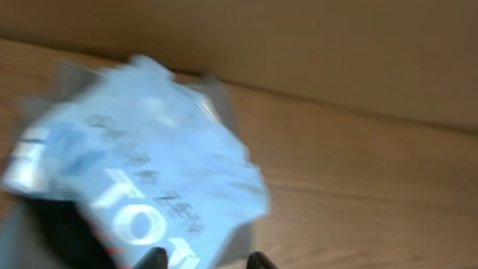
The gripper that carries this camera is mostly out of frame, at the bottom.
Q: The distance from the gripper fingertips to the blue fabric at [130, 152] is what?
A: 18.2 centimetres
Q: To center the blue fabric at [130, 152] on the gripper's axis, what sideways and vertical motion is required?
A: left: 6.9 centimetres, down: 3.7 centimetres
